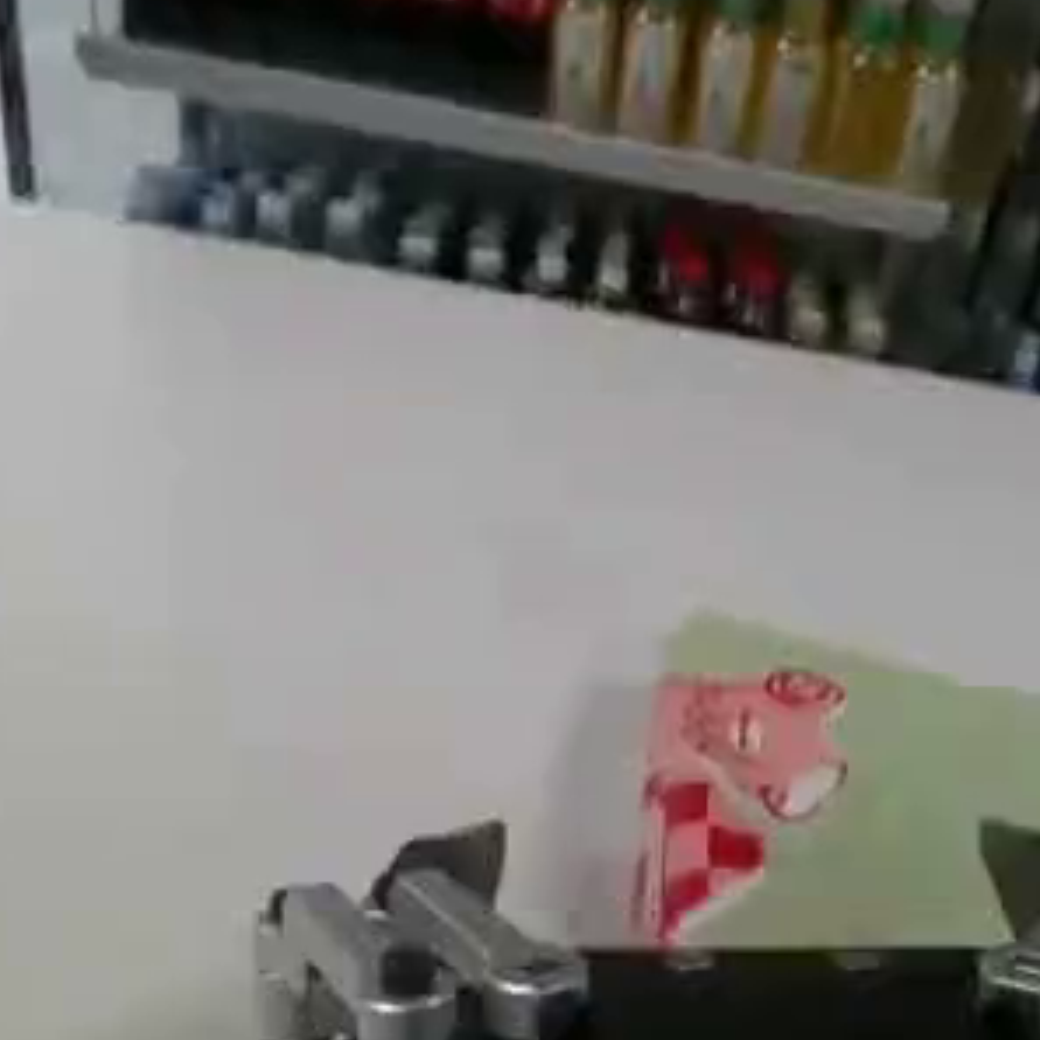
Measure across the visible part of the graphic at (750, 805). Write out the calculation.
Actual span ≈ 4.4 cm
Endpoints: (642, 801), (817, 808)
Apparent span = sqrt((817 - 642)^2 + (808 - 801)^2) = 175 px
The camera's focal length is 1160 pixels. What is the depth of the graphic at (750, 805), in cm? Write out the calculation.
Distance from the camera = focal length * actual span / apparent span = 1160 * 4.4 / 175 = 29.2 cm
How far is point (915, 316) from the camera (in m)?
1.290
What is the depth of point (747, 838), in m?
0.275
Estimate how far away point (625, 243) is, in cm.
136.1
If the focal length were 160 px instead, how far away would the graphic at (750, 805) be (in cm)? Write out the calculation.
Distance from the camera = focal length * actual span / apparent span = 160 * 4.4 / 175 = 4.0 cm
